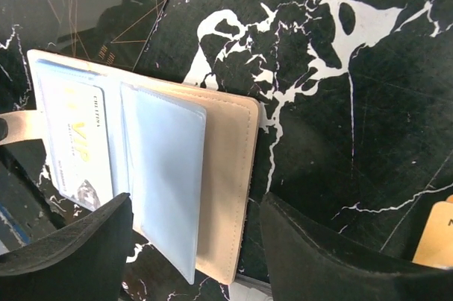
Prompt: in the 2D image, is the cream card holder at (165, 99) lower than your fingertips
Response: no

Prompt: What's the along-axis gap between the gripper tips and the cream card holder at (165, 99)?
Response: 3.7 centimetres

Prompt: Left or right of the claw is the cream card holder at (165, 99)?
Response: left

